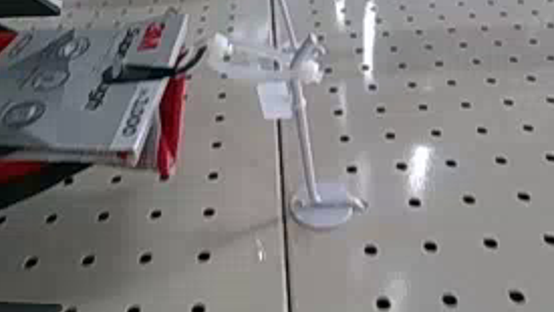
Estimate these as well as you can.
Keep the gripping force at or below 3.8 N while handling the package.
<question>At what distance from the camera does pixel (204, 288) appear?</question>
<answer>Roughly 197 millimetres</answer>
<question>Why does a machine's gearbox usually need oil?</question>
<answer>Oil reduces friction and wear between the gears and helps carry heat away.</answer>
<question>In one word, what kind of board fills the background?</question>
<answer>Pegboard</answer>
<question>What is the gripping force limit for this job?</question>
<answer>3.8 N</answer>
<question>please estimate depth for the white hook located at (305, 139)</question>
<answer>Roughly 196 millimetres</answer>
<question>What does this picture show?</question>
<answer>A white metal display hook on a pegboard panel, with a grey and red 3M package held at the left.</answer>
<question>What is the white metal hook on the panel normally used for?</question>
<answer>It is used to hang packaged goods for display.</answer>
